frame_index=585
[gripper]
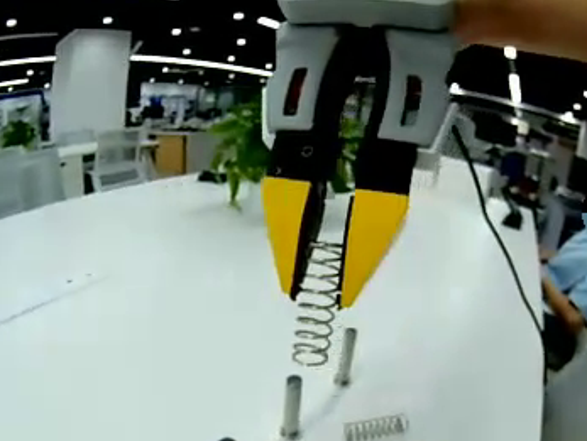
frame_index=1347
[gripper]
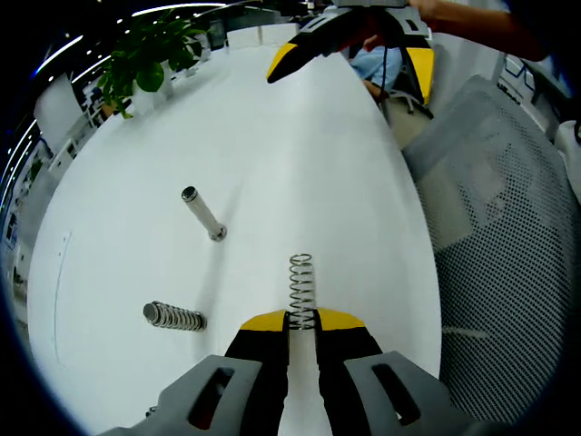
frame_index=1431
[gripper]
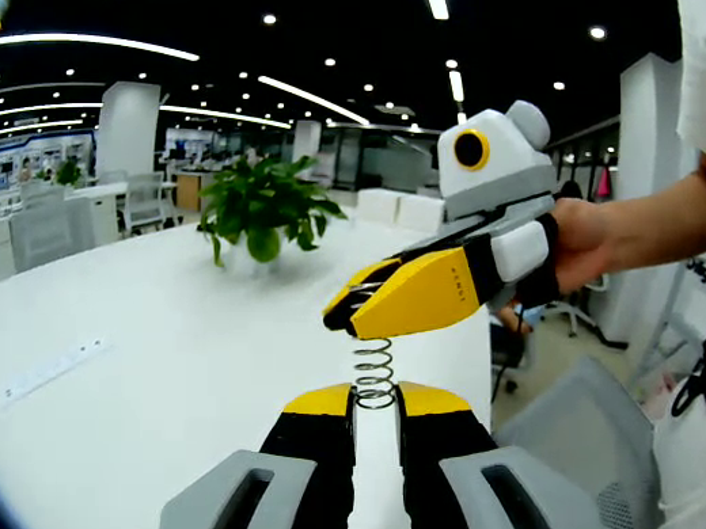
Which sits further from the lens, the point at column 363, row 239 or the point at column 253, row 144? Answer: point at column 253, row 144
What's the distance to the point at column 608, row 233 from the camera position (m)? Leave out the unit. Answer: 0.155
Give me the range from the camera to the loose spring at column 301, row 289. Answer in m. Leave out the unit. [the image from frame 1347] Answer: 0.140
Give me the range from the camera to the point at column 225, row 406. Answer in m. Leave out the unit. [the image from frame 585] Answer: 0.270
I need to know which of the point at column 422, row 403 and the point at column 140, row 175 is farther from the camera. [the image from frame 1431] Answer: point at column 140, row 175
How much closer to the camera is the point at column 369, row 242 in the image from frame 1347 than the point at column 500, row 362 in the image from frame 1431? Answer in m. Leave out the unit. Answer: 0.862
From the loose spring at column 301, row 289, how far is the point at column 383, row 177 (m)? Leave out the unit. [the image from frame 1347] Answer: 0.147
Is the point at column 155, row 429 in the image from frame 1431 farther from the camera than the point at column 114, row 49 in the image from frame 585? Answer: No.
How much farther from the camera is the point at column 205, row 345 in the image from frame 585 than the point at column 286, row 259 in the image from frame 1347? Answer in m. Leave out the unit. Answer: 0.199
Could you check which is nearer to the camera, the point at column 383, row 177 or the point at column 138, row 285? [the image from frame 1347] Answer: point at column 138, row 285
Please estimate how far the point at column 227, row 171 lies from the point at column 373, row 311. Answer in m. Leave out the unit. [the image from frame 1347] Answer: 0.203
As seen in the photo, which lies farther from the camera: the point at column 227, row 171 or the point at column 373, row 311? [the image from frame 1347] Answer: point at column 227, row 171
